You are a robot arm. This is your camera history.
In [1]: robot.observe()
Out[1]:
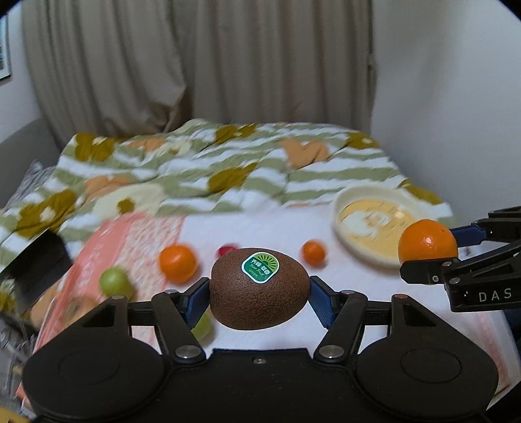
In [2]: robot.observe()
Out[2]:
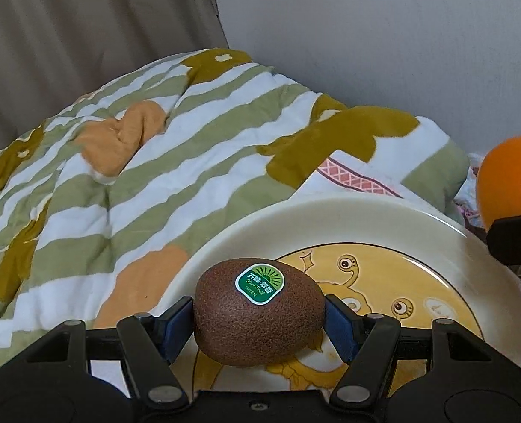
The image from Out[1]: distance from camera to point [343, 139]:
41.7 inches
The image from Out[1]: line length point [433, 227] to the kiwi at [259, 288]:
5.6 inches
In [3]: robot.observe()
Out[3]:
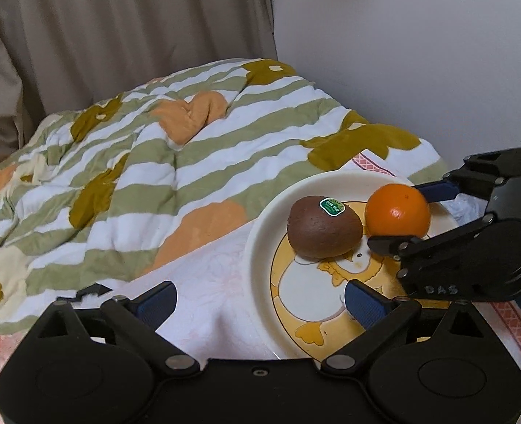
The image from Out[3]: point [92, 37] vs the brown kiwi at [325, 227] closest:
The brown kiwi at [325, 227]
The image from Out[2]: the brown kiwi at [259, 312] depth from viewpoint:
4.8 inches
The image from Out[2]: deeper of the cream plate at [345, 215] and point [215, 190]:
Point [215, 190]
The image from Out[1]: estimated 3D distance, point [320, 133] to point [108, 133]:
49.4 inches
